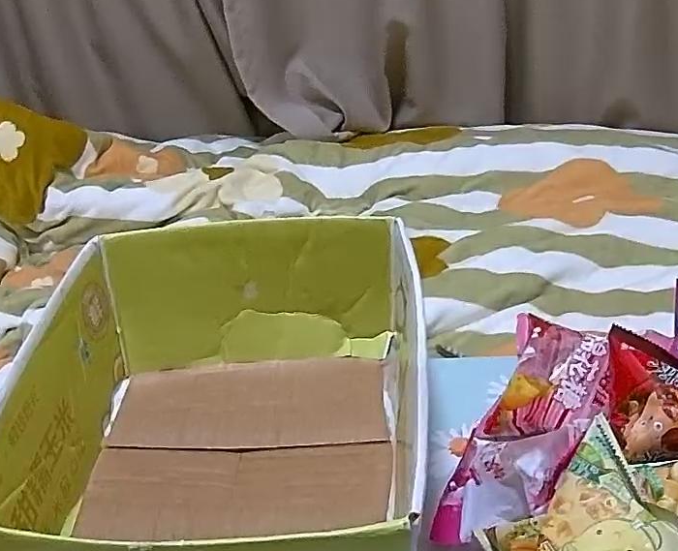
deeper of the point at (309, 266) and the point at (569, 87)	point at (569, 87)
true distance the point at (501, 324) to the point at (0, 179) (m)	0.92
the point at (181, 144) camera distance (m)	1.57
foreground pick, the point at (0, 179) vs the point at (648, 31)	point at (0, 179)
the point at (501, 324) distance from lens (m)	0.93
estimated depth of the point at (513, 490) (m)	0.42
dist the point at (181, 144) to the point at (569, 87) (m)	0.87
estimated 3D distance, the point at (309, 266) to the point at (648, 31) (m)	1.25
